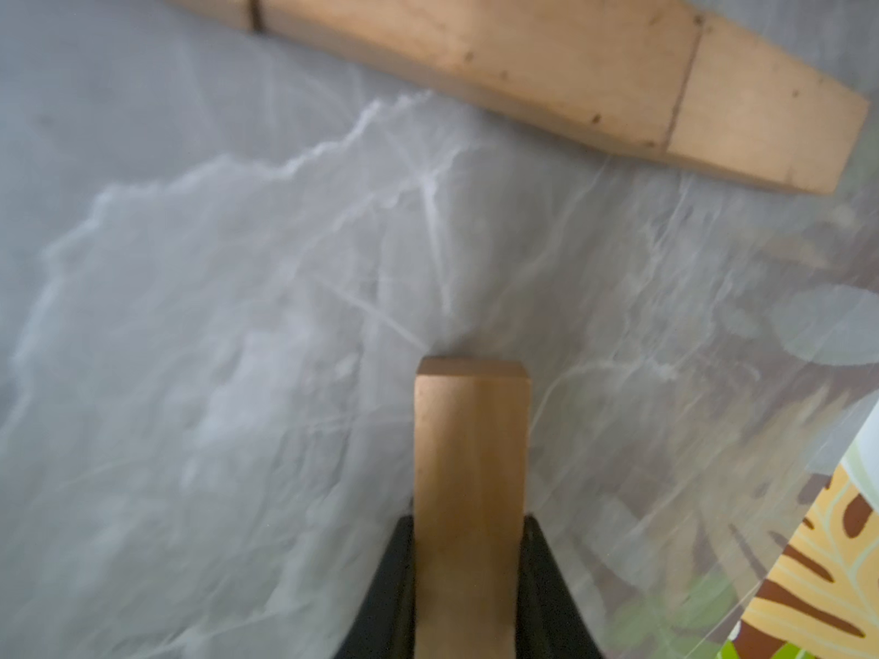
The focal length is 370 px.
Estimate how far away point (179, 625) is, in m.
0.09
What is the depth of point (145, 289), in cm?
6.2
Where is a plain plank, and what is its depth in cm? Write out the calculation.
Pixel: (472, 396)
Endpoints: (413, 508), (523, 509)
Span in pixels = √((523 − 413)² + (509 − 508)²) = 110 px
Real span ≈ 2.4 cm
Distance from the camera = focal length × real span / span in pixels = 370 × 2.4 / 110 = 8.1 cm
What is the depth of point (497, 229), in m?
0.09
